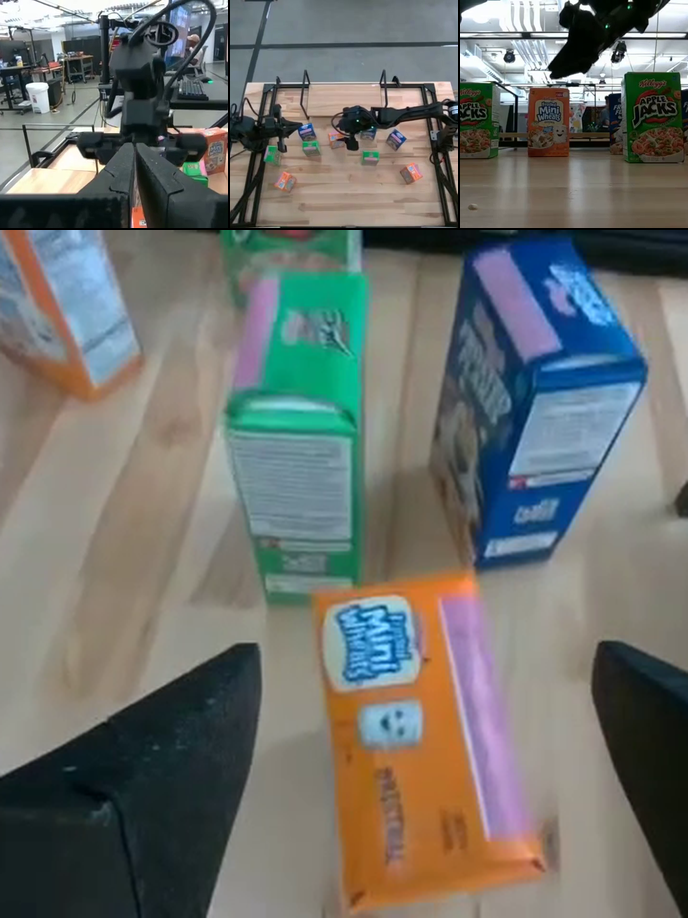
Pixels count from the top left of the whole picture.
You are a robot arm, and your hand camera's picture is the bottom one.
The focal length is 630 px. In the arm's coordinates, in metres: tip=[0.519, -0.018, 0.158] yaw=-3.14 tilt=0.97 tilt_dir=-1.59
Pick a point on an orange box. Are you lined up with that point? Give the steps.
Orange box: at (411, 731)
Spot straight below the gripper: (431, 735)
Offset right in the picture ≈ -0.004 m
Offset up in the picture ≈ 0.001 m
Picture right, in the arm's axes = (cos(yaw), sin(yaw)) = (cos(-3.14), sin(-3.14)) = (-1.000, -0.002)
Picture up, in the arm's axes = (-sin(yaw), cos(yaw)) = (0.002, -1.000)
Move = offset right · picture right + offset up · picture up = -0.004 · (-1.000, -0.002) + 0.001 · (0.002, -1.000) = (0.004, -0.001) m
New position = tip + move = (0.519, -0.018) + (0.004, -0.001) = (0.523, -0.019) m
Distance to move = √(0.004² + (-0.001)²) = 0.004 m
Lined up (within 0.02 m)? 0.004 < 0.02, so yes
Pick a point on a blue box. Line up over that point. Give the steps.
Blue box: at (536, 403)
Spot straight below the gripper: (431, 735)
Offset right in the picture ≈ 0.038 m
Offset up in the picture ≈ 0.113 m
Picture right, in the arm's axes = (cos(yaw), sin(yaw)) = (cos(-3.14), sin(-3.14)) = (-1.000, -0.002)
Picture up, in the arm's axes = (-sin(yaw), cos(yaw)) = (0.002, -1.000)
Move = offset right · picture right + offset up · picture up = 0.038 · (-1.000, -0.002) + 0.113 · (0.002, -1.000) = (-0.038, -0.113) m
New position = tip + move = (0.519, -0.018) + (-0.038, -0.113) = (0.481, -0.131) m
Distance to move = √((-0.038)² + (-0.113)²) = 0.119 m
Already lined up (within 0.02 m)? 0.119 ≥ 0.02, so no
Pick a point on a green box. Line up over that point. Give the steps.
Green box: at (293, 457)
Spot straight below the gripper: (431, 735)
Offset right in the picture ≈ -0.039 m
Offset up in the picture ≈ 0.091 m
Picture right, in the arm's axes = (cos(yaw), sin(yaw)) = (cos(-3.14), sin(-3.14)) = (-1.000, -0.002)
Picture up, in the arm's axes = (-sin(yaw), cos(yaw)) = (0.002, -1.000)
Move = offset right · picture right + offset up · picture up = -0.039 · (-1.000, -0.002) + 0.091 · (0.002, -1.000) = (0.039, -0.091) m
New position = tip + move = (0.519, -0.018) + (0.039, -0.091) = (0.558, -0.109) m
Distance to move = √(0.039² + (-0.091)²) = 0.099 m
Already lined up (within 0.02 m)? 0.099 ≥ 0.02, so no
